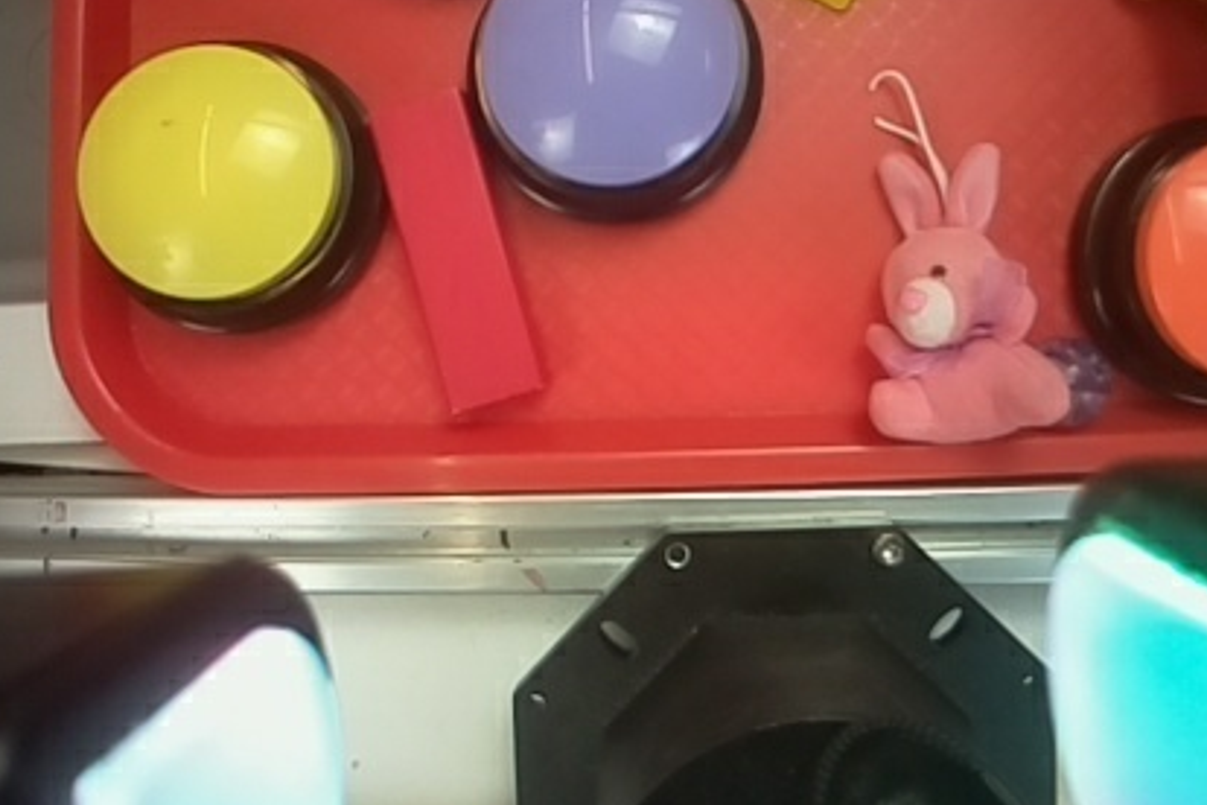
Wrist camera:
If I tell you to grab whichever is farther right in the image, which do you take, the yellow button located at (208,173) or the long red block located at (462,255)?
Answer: the long red block
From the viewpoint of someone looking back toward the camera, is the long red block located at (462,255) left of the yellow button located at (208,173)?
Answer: yes
